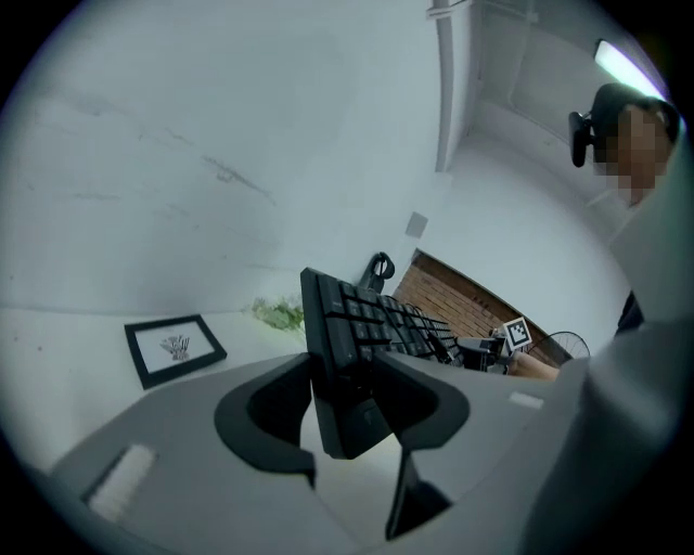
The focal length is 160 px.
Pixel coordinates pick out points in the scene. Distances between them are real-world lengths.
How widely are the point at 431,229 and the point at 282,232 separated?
148.8 cm

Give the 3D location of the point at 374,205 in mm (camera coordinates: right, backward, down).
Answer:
(131, -694, -314)

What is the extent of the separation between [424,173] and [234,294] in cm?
139.9

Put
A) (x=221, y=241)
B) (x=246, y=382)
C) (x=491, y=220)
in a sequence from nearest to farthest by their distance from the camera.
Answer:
(x=246, y=382) < (x=221, y=241) < (x=491, y=220)

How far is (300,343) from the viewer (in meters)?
0.420

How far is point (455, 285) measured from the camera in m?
1.432

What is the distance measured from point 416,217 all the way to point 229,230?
1.433 m

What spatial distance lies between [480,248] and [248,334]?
178.1 cm

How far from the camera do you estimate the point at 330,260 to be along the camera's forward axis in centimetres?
63.5

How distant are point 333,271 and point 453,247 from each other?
4.146 ft

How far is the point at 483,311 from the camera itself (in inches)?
51.18

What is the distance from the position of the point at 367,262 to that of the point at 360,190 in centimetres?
54.5

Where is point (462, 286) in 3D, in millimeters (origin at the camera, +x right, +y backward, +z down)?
(1149, -1404, 114)

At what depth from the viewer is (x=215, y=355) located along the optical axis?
22.0 centimetres

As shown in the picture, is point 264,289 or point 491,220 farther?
point 491,220

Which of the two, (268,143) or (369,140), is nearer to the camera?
(268,143)

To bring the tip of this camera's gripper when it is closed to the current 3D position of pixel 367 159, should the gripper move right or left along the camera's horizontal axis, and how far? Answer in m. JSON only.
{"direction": "right", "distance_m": 0.063}

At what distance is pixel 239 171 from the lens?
0.723ft

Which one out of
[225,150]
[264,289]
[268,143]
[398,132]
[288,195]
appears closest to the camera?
[225,150]

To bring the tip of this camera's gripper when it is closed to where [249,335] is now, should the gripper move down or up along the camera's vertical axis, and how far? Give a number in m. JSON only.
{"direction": "down", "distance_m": 0.085}

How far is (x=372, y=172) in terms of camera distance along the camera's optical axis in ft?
1.763

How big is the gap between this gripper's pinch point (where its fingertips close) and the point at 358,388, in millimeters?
28

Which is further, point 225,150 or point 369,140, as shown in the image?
point 369,140

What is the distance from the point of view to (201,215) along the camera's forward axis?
0.679 ft

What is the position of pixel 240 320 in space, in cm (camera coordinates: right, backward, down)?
(-25.9, -35.5, 11.1)

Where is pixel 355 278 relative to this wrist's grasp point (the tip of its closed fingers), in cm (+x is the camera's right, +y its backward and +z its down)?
(5.1, -87.6, -3.6)

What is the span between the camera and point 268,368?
0.078 metres
